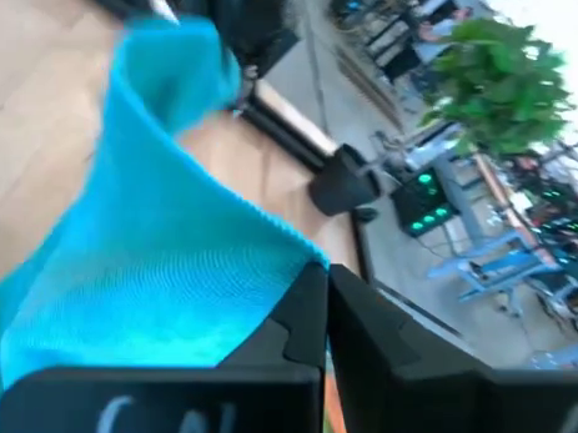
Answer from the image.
The depth of the point at (420, 225) is three hundred seventy-five centimetres.
Along the camera's viewing axis, the point at (402, 292) is three hundred eight centimetres out.
Of the two, the point at (293, 146) and the point at (411, 38), the one nearest the camera is the point at (293, 146).
The range from the camera to the point at (568, 10) is three hundred eighty centimetres.
Going straight from the point at (431, 175) to the point at (568, 10) covers two hundred four centimetres.
For the point at (431, 175) versus the point at (383, 63), closer to the camera is the point at (431, 175).
